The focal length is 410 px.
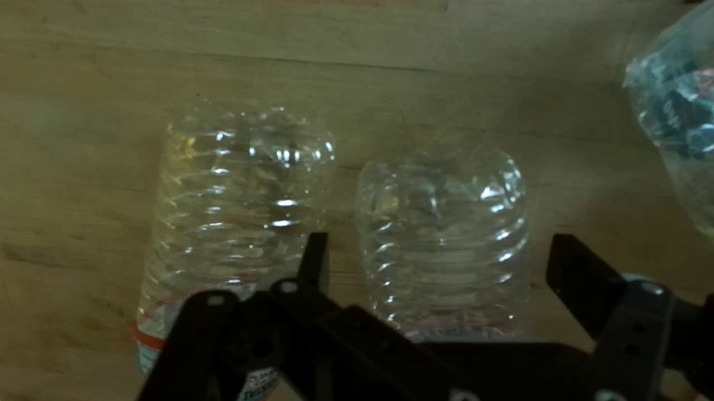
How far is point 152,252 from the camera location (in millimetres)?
220

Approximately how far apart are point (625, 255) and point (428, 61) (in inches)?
5.16

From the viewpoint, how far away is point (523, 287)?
8.18 inches

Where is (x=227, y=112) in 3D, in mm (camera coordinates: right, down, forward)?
(-62, -42, 190)

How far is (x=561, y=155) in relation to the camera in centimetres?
17.9

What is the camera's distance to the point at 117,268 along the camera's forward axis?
0.23 meters

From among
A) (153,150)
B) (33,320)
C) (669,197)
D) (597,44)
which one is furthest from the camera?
(33,320)

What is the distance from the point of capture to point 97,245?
228mm

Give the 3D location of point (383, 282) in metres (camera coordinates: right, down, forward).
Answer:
(0.012, 0.043, 0.217)

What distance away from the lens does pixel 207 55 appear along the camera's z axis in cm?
18.1

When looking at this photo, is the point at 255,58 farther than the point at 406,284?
No

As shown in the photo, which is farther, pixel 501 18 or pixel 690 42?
pixel 501 18

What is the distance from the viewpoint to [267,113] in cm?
18.8

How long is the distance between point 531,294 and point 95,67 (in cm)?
23.7

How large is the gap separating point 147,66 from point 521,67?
16.3cm

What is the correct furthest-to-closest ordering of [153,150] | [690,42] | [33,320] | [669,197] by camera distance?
[33,320] → [153,150] → [669,197] → [690,42]

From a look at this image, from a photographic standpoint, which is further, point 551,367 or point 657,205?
point 657,205

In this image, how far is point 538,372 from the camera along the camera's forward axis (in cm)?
8.7

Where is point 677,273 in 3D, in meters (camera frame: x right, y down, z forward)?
(0.150, 0.034, 0.194)

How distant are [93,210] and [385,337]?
0.20 m

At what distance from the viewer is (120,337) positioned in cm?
25.4

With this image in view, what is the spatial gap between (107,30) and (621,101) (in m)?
0.22

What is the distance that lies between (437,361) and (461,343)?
0.065ft
